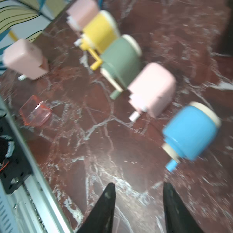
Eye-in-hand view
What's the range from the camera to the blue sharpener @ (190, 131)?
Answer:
around 15.8 centimeters
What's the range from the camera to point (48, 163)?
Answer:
around 34.0 centimeters
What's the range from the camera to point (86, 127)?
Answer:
around 32.4 centimeters
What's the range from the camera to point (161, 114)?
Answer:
around 26.1 centimeters
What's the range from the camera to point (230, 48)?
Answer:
around 21.6 centimeters
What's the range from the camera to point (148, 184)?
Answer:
around 24.0 centimeters
